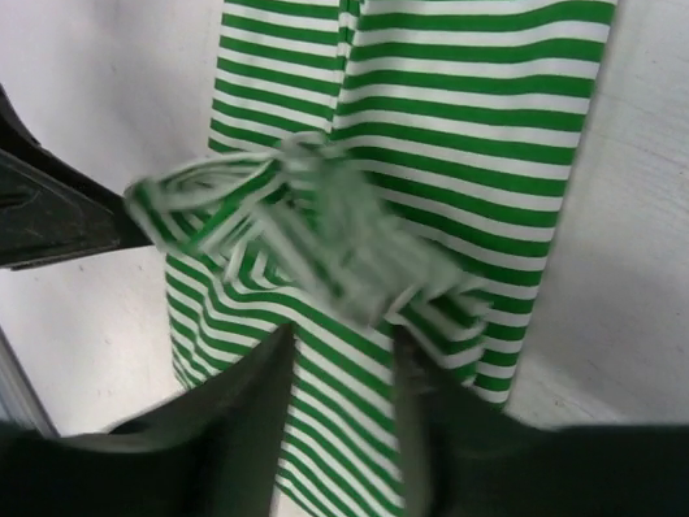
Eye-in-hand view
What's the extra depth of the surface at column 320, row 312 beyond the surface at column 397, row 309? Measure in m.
0.037
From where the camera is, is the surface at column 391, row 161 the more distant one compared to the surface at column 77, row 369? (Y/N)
N
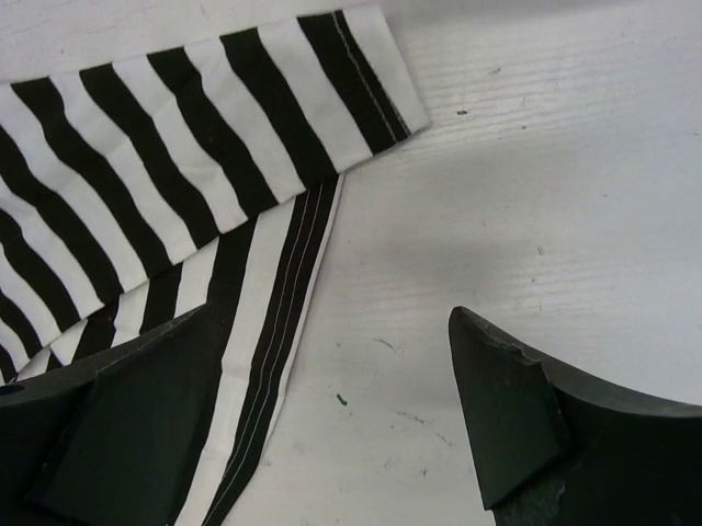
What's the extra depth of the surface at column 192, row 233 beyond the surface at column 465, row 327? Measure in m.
0.112
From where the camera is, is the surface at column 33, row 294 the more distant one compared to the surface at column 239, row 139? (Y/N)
Y
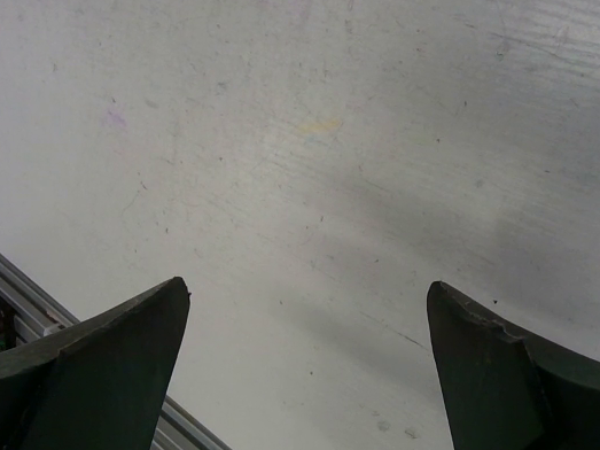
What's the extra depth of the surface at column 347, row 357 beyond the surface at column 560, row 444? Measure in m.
0.171
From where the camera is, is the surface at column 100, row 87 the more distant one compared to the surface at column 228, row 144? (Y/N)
Y
